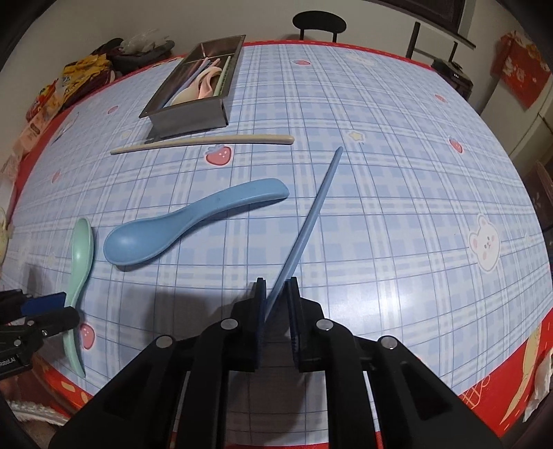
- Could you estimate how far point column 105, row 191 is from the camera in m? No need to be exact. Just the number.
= 0.17
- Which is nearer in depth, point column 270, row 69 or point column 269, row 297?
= point column 269, row 297
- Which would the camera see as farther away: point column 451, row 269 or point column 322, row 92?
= point column 322, row 92
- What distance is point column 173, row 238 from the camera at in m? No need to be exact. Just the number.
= 0.14
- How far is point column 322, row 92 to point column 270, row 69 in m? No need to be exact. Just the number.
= 0.11
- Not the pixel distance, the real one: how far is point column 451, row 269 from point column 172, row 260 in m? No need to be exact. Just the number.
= 0.22
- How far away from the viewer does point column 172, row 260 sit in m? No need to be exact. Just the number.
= 0.14
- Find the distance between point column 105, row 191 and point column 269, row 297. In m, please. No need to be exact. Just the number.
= 0.21
